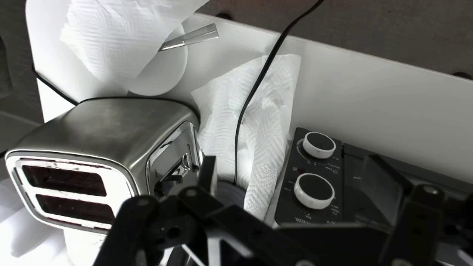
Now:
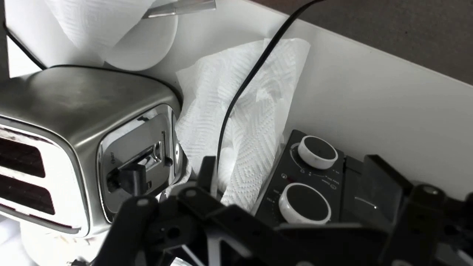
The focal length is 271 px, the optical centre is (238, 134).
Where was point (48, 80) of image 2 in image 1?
[87, 115]
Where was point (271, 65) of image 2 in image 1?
[271, 77]
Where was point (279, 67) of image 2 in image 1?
[278, 78]
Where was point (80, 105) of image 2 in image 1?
[123, 135]
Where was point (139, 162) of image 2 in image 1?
[173, 173]
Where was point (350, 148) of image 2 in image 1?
[346, 137]
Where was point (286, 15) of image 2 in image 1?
[278, 34]
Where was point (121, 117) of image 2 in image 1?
[156, 139]
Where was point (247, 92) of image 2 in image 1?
[254, 101]
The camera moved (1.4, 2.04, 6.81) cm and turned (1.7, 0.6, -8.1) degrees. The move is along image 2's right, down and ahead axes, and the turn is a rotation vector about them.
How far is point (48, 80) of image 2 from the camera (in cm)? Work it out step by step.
Same point in image 1: (87, 115)
Lens distortion: small
Without the rotation = (87, 115) rotated by (-1.7, -0.6, 8.1) degrees = (87, 102)
Disparity in x = 87 - 48 = 39 px
Pixels from centre = 87 - 238 = -151 px
Depth = (focal length * move right - pixels from centre * move ahead) / disparity = (271 * 1.4 - (-151) * 6.81) / 39 = (379.4 - (-1028.31)) / 39 = 1407.71 / 39 = 36.1 cm
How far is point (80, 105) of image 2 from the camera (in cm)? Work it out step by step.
Same point in image 1: (123, 135)
Lens distortion: small
Without the rotation = (123, 135) rotated by (-1.7, -0.6, 8.1) degrees = (120, 127)
Disparity in x = 120 - 80 = 40 px
Pixels from centre = 120 - 238 = -118 px
Depth = (focal length * move right - pixels from centre * move ahead) / disparity = (271 * 1.4 - (-118) * 6.81) / 40 = (379.4 - (-803.58)) / 40 = 1182.98 / 40 = 29.6 cm
